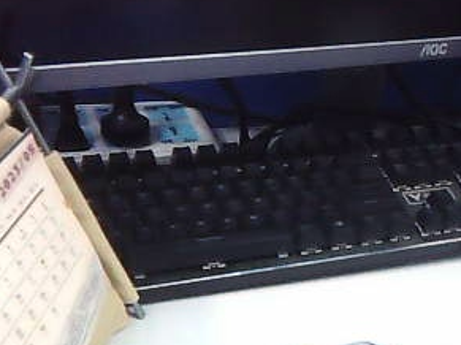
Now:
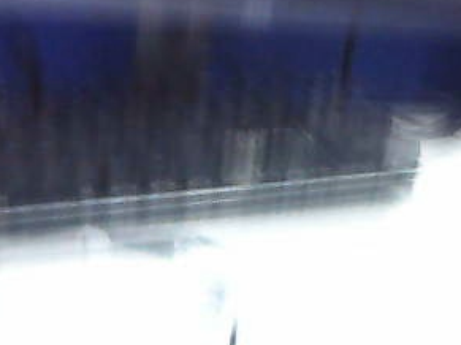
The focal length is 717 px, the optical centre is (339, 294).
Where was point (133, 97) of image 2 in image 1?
[319, 158]
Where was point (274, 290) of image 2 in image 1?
[431, 344]
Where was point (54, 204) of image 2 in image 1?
[259, 268]
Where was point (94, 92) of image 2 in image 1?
[287, 156]
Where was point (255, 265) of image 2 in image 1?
[416, 317]
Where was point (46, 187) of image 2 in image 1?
[254, 255]
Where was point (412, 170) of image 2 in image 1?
out of view
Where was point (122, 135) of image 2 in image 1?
[310, 200]
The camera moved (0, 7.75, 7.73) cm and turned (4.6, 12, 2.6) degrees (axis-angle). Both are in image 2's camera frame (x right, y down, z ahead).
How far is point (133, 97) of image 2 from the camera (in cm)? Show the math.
In image 1: (319, 158)
Lens distortion: small
Corrected for the turn = (319, 158) rotated by (-4.6, -12, -2.6) degrees = (162, 219)
Shift in y = 219 - 97 = 122 px
Pixels from centre = 219 - 294 = -75 px
Depth = (focal length * move down - pixels from centre * move ahead) / shift = (717 * 7.75 - (-75) * 7.73) / 122 = (5556.75 - (-579.75)) / 122 = 6136.5 / 122 = 50.3 cm
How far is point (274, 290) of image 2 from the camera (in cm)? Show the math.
In image 1: (431, 344)
Lens distortion: small
Corrected for the turn = (431, 344) rotated by (-4.6, -12, -2.6) degrees = (284, 401)
Shift in y = 401 - 290 = 111 px
Pixels from centre = 401 - 294 = 107 px
Depth = (focal length * move down - pixels from centre * move ahead) / shift = (717 * 7.75 - 107 * 7.73) / 111 = (5556.75 - 827.11) / 111 = 4729.64 / 111 = 42.6 cm
